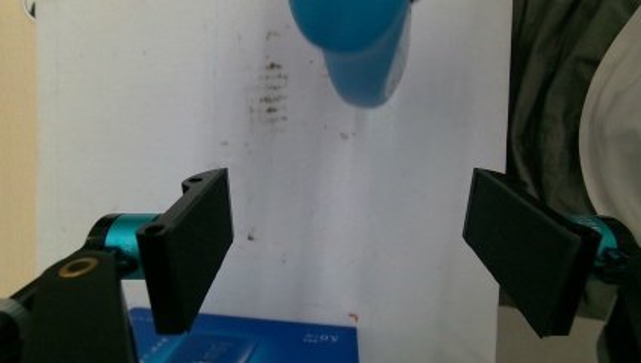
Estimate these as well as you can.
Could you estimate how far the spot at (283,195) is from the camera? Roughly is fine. Approx. 34 cm.
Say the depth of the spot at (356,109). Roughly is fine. Approx. 34 cm.
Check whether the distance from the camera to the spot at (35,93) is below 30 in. Yes.
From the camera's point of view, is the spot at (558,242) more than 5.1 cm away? Yes.
